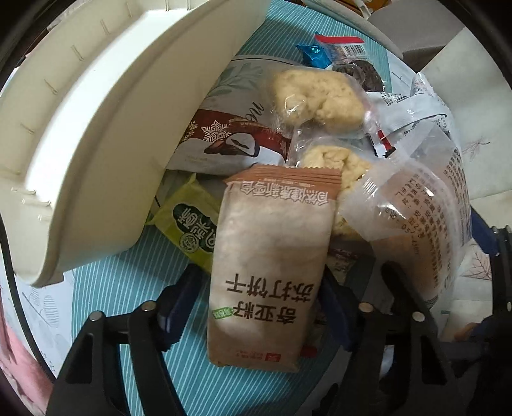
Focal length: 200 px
If someone blew on the ribbed teal cloth at x=128, y=288 from the side facing the middle of the photo, which way would it drift in the image, left or right?
[A] left
[B] right
=> A
Would the cracker pack have a smaller row number than the crumbly yellow cake in an image array where row 0 is the top?
[A] no
[B] yes
=> A
If the photo is cropped starting at the lower edge, would the cracker pack be removed before the crumbly yellow cake?
[A] no
[B] yes
=> B
Was the camera aimed too far right to have the ribbed teal cloth at x=128, y=288 centred?
[A] yes
[B] no
=> A
Sweeping your eyes across from the right edge, would the bin at x=106, y=134 be seen after or before the midpoint?
[A] after
[B] before
=> A
